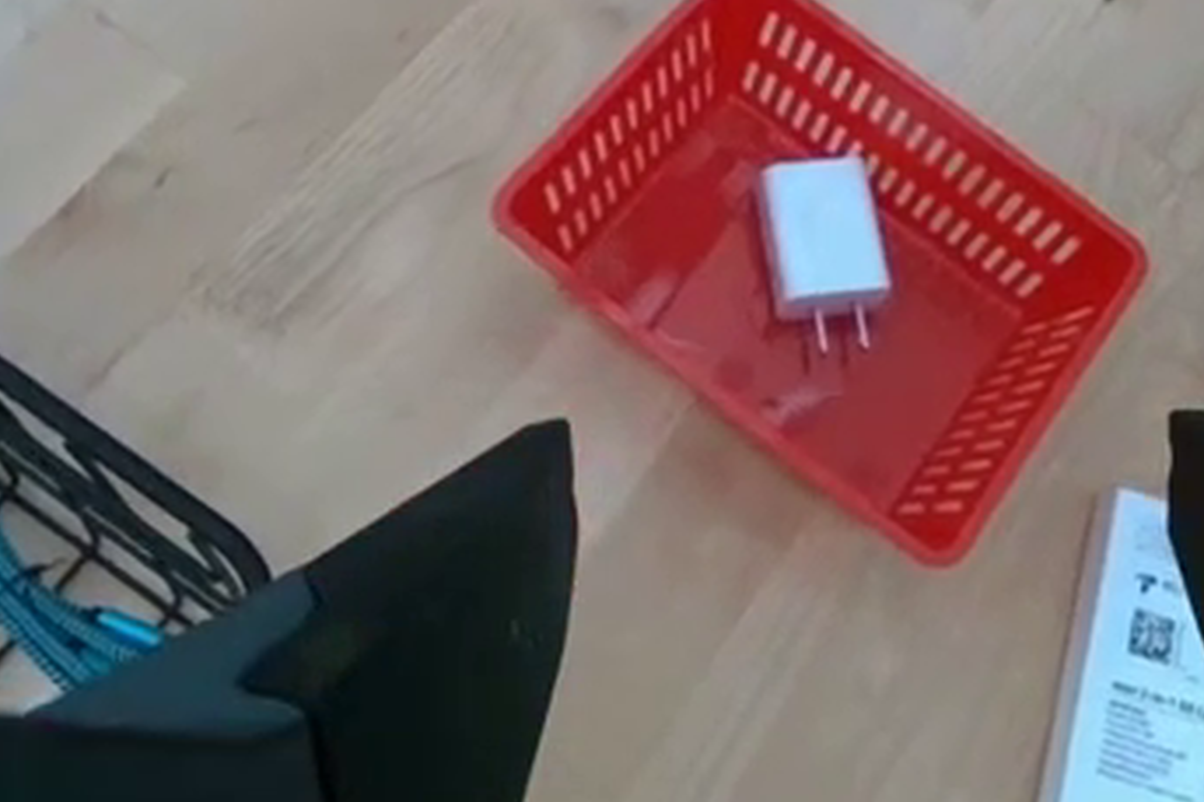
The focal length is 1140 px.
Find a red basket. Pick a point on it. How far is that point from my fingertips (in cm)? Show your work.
Where the fingertips would meet: pixel (866, 451), depth ≈ 11.0 cm
Red basket: pixel (680, 187), depth ≈ 36.7 cm
Ahead = object depth − fingertip depth = 36.7 − 11.0 = 25.7 cm
Right of the fingertips ≈ -3.6 cm
Down from the fingertips ≈ -4.0 cm
Total distance = √(ahead² + right² + down²) = √(25.7² + (-3.6)² + (-4.0)²) = 26.3 cm
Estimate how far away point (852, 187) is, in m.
0.350
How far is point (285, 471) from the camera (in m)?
0.321
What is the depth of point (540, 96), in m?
0.373
